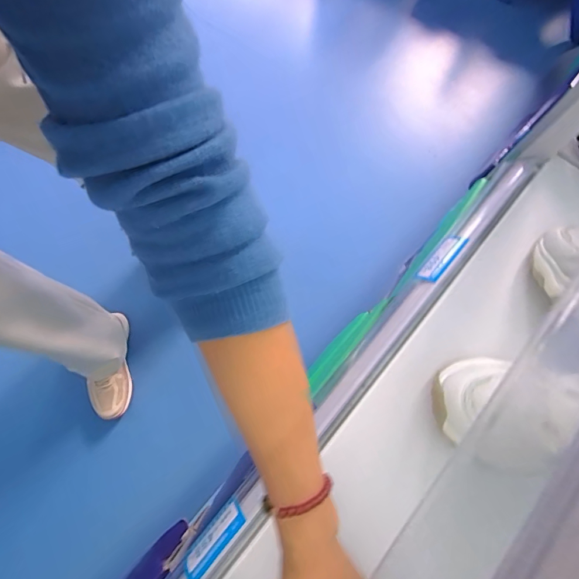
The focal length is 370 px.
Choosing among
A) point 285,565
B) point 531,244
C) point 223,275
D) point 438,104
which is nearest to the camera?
point 223,275

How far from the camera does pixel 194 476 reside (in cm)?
94.9

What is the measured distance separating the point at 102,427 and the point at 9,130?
733 mm

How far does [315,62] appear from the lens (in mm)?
1487

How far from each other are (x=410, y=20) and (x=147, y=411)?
5.377 ft

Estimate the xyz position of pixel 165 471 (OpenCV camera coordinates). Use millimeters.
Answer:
(-307, 447, 943)

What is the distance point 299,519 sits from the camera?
27.4 centimetres

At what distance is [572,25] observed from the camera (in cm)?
123.3

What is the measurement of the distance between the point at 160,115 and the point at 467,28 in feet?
5.233

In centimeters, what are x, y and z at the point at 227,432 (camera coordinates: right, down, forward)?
(-16.1, 36.8, 98.4)

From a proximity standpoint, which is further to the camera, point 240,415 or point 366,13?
point 366,13

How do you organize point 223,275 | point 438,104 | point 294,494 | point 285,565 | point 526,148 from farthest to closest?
point 438,104
point 526,148
point 285,565
point 294,494
point 223,275

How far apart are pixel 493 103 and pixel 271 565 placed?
1357mm

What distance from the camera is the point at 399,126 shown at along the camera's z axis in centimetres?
131.7

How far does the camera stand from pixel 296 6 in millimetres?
1479

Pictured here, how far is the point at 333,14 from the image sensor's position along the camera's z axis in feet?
4.788

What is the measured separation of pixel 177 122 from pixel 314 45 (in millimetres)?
1625

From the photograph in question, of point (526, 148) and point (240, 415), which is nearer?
point (240, 415)

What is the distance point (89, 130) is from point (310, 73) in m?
1.583

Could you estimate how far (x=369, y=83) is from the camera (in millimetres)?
1401

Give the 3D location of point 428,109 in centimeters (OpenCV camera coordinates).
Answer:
(49.1, -63.5, 127.4)

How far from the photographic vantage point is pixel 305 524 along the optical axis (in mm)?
274

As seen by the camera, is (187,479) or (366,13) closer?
(187,479)
